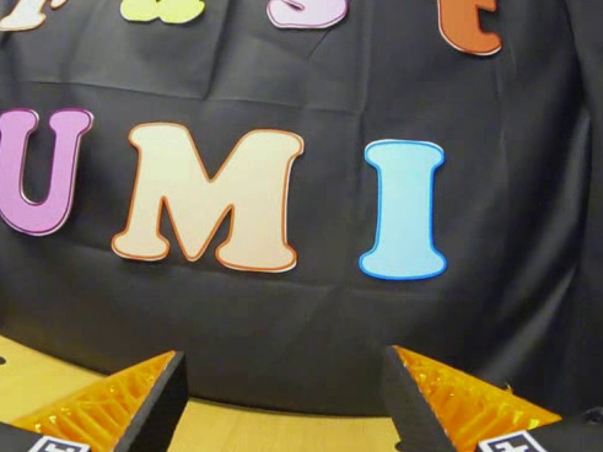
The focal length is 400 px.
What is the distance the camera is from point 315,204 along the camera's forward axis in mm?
751

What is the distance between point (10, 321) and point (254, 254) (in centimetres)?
63.3

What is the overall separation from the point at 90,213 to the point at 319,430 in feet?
2.212

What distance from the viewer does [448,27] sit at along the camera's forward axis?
31.66 inches

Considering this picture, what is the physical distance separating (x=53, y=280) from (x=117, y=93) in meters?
0.487

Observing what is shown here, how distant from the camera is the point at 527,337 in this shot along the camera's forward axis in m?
0.771

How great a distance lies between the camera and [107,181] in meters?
0.733

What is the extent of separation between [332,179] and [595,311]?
0.691 meters

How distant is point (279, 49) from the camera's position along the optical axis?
2.563 feet

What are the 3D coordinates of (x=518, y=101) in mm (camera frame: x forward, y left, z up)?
(793, -527, 321)

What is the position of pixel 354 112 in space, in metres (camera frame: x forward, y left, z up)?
(0.776, -0.112, 0.265)

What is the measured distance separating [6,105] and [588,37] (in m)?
1.571

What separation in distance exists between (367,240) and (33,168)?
74.5 centimetres

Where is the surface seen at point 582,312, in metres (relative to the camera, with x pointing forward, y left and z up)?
(0.723, -0.650, -0.252)

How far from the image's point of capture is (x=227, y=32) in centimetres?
78.0

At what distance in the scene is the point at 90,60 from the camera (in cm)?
75.3

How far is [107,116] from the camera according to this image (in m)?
0.742

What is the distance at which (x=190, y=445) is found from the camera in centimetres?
56.5
